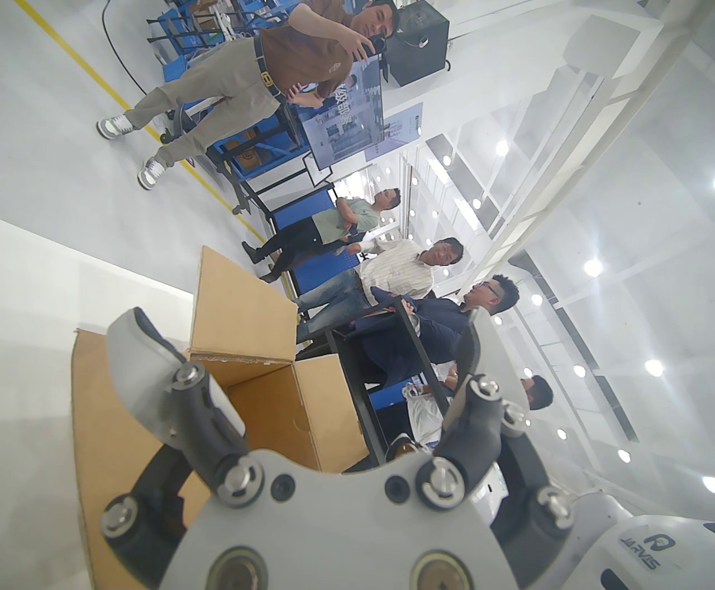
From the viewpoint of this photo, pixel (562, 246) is 478.4 cm away.
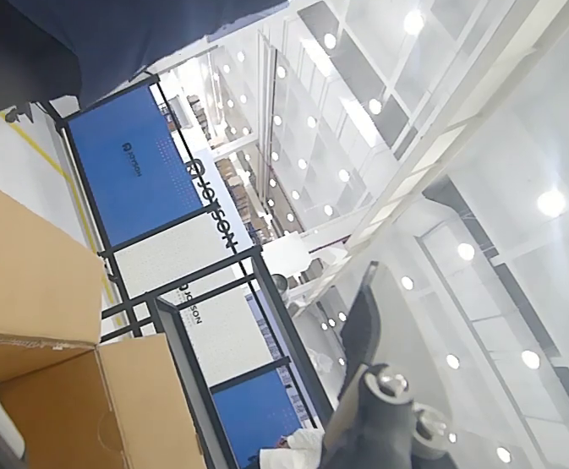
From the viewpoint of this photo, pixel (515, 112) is 540.8 cm away.
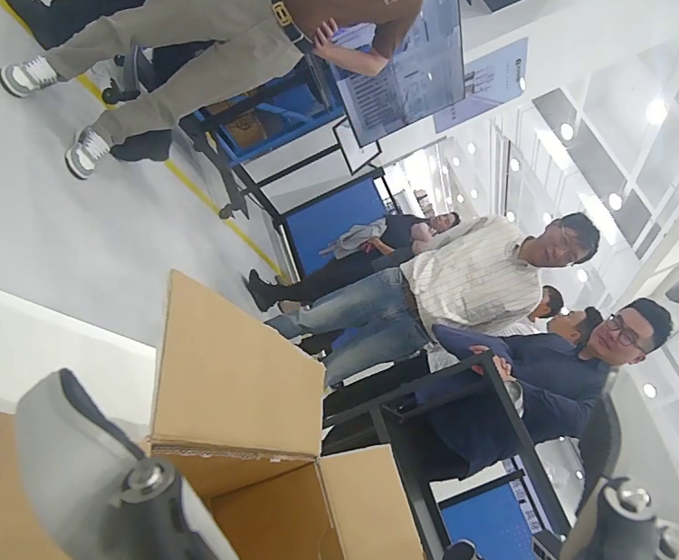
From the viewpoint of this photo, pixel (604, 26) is 349.1 cm away.
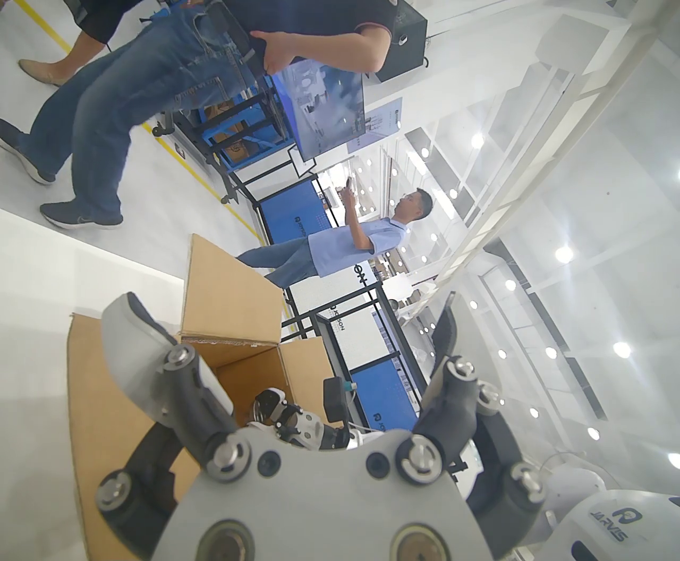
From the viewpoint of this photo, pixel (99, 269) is 36.9 cm away.
